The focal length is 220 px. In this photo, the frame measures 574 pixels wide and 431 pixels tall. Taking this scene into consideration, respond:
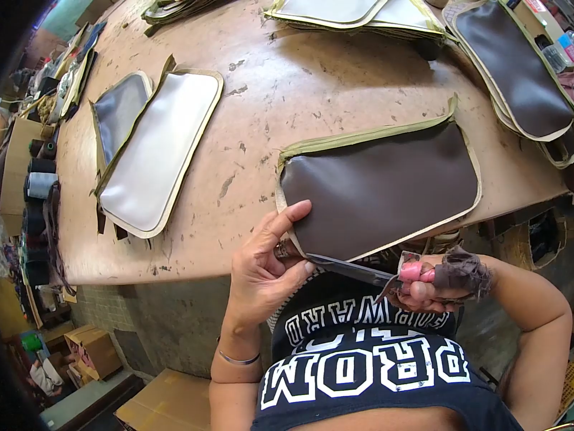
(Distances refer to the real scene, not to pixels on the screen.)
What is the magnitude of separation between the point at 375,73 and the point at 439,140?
10.9 centimetres

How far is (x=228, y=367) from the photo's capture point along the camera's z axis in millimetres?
229

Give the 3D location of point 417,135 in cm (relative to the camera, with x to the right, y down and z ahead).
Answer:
(13.1, -8.3, 18.7)

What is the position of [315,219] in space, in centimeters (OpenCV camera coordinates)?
(2.5, 0.3, 18.8)

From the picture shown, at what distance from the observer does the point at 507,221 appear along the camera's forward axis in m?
0.59

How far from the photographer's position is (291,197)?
192 millimetres

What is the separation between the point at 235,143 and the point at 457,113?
0.890 ft

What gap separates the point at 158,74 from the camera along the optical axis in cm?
22.6

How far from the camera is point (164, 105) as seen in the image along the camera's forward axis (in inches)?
9.28

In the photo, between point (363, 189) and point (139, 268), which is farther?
point (139, 268)

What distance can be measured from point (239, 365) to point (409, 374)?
200 mm

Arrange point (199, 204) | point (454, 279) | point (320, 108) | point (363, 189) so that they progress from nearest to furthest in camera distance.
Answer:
point (454, 279) → point (363, 189) → point (320, 108) → point (199, 204)

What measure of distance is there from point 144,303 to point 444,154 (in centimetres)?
161.7

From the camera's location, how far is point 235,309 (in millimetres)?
182

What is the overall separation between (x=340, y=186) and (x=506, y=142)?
0.25 m

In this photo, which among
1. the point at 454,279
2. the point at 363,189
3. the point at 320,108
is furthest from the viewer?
the point at 320,108

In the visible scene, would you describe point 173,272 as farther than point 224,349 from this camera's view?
Yes

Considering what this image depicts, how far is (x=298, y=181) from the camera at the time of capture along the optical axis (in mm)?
190

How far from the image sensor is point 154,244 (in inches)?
9.98

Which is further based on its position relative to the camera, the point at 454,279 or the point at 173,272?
the point at 173,272

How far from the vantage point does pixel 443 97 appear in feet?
0.62

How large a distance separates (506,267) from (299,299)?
29.3cm

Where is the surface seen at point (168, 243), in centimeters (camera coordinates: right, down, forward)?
(-15.1, 3.5, 24.9)
